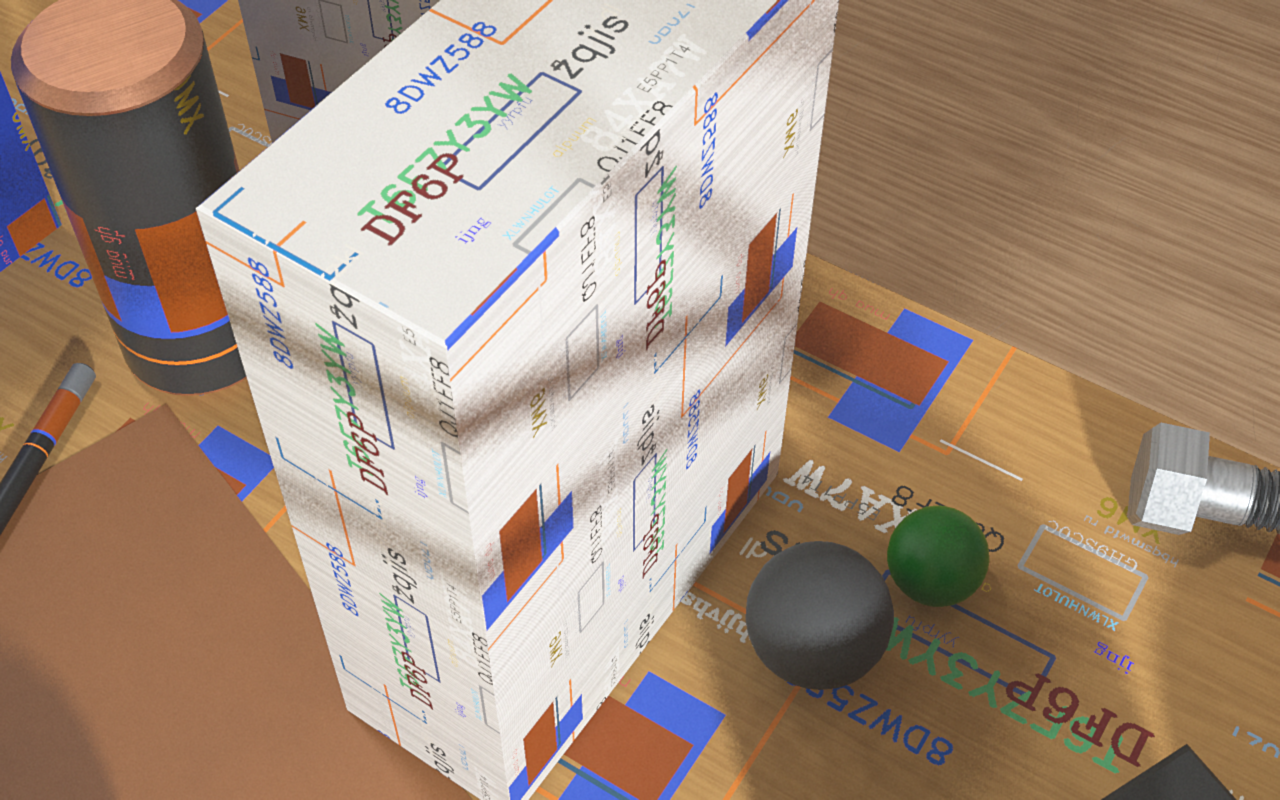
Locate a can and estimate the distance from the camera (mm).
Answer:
[138,174], 460 mm

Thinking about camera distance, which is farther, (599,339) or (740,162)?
(740,162)

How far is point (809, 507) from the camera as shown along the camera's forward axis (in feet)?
1.706

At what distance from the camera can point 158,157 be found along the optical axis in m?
0.459

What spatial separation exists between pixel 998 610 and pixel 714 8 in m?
0.233

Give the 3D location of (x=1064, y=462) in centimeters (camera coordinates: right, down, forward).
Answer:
(13.9, 2.0, 53.1)

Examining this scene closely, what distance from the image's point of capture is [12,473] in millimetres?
515

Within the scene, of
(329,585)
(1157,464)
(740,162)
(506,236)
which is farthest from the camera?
(1157,464)

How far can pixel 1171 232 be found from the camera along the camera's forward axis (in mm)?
1583

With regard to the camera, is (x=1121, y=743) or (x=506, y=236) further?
(x=1121, y=743)

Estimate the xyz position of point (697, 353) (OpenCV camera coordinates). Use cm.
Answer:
(1.4, -1.2, 40.4)

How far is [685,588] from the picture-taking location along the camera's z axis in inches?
19.50

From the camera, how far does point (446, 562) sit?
1.163 ft

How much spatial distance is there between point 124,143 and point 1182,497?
32.7 cm

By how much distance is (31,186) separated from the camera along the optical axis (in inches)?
22.44

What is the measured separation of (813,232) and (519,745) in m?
1.197

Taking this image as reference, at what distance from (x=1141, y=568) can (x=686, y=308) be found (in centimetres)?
20.5

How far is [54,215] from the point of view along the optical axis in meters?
0.586
